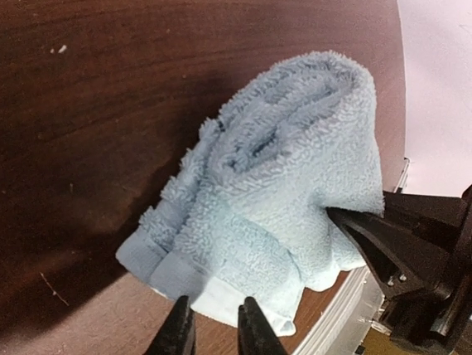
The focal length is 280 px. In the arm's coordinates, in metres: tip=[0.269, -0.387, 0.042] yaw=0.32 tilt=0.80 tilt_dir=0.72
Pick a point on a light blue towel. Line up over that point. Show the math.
Light blue towel: pixel (238, 226)
Going straight down, the gripper lands at: (198, 297)
Gap right in the picture ≈ 0.026 m
Gap up in the picture ≈ 0.022 m
Picture right, in the arm's axes = (cos(yaw), sin(yaw)) = (cos(0.32), sin(0.32)) = (0.949, 0.315)
Picture up, in the arm's axes = (-sin(yaw), cos(yaw)) = (-0.315, 0.949)
Move = gap right × picture right + gap up × picture up = 0.026 × (0.949, 0.315) + 0.022 × (-0.315, 0.949) = (0.018, 0.029) m
Target = tip + move = (0.269, -0.387) + (0.018, 0.029) = (0.287, -0.358) m
Length of the move = √(0.018² + 0.029²) = 0.034 m
Lined up already (within 0.02 m)? 0.034 ≥ 0.02, so no
